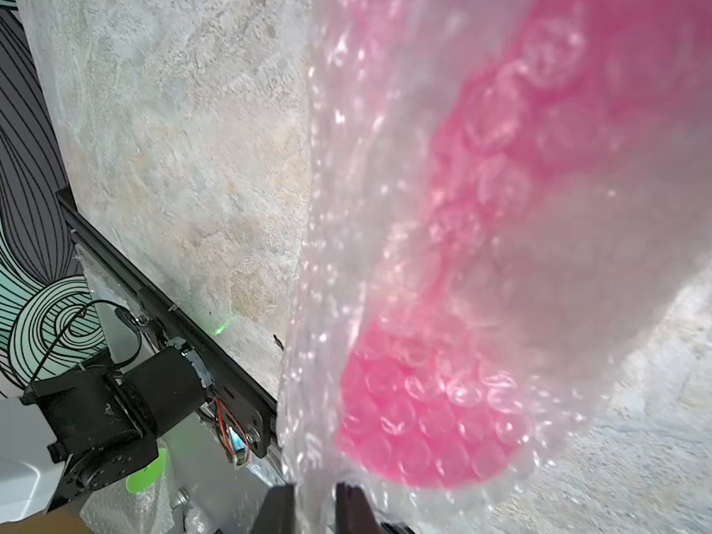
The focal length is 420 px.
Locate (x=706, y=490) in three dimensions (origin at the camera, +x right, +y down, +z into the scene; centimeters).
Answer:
(11.1, 6.7, 14.9)

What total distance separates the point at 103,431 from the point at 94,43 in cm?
26.6

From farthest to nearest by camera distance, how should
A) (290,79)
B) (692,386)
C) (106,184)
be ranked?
1. (106,184)
2. (290,79)
3. (692,386)

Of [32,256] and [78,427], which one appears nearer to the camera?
[78,427]

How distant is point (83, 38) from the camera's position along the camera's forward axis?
290 millimetres

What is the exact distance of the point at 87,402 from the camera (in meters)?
0.295

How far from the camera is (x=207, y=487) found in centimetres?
53.5

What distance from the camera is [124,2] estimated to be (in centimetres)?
24.4

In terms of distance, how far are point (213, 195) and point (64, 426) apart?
0.189 metres

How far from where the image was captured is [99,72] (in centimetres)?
29.4

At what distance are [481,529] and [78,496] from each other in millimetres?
278

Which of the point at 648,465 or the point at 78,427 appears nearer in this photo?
the point at 648,465

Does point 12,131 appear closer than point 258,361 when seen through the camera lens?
No

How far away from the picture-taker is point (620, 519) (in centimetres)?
17.3

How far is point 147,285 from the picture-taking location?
39.2 centimetres

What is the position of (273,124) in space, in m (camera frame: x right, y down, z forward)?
(-0.042, -0.066, 0.205)

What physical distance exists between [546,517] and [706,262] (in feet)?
0.410

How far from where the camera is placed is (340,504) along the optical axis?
0.090 m

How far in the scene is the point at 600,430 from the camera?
163mm

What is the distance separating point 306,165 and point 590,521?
0.606ft

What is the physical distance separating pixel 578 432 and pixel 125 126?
12.93 inches

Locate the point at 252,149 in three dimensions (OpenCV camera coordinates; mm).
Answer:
(-57, -59, 222)

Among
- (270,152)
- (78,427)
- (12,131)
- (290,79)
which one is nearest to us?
(290,79)
